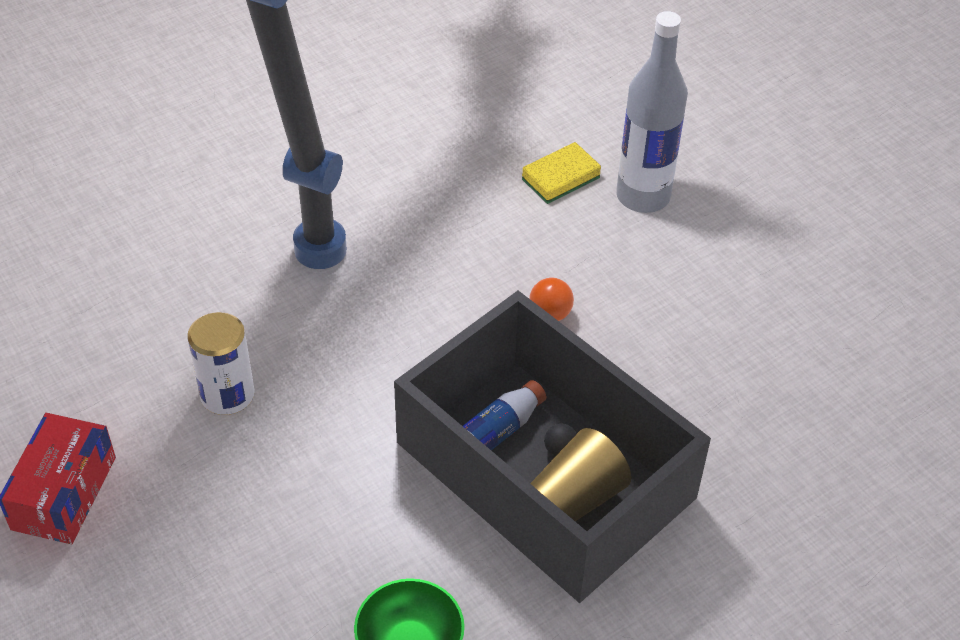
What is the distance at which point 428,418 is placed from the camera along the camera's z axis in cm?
165.4

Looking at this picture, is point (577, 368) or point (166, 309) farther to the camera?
point (166, 309)

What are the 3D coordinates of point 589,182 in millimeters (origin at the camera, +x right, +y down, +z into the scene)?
(152, -191, 2048)

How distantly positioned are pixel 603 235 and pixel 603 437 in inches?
16.04

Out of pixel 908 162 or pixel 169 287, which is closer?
pixel 169 287

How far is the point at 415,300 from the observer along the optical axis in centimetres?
190.6

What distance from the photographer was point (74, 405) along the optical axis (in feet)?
5.864

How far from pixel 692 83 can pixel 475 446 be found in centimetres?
82.5

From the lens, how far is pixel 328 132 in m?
2.109

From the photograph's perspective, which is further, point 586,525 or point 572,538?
point 586,525

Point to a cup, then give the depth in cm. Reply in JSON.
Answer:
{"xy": [584, 474], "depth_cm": 164.0}

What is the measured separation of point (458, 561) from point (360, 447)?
0.195m

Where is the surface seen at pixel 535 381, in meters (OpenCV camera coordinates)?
(0.067, 0.074, 1.773)

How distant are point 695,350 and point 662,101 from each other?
0.319 m

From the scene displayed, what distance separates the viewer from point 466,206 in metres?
2.017

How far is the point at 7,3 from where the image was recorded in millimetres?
2286

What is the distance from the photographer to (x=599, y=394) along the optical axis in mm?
1727

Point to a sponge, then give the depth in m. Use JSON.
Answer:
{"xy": [561, 172], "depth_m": 2.029}

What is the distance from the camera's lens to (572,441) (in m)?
1.679
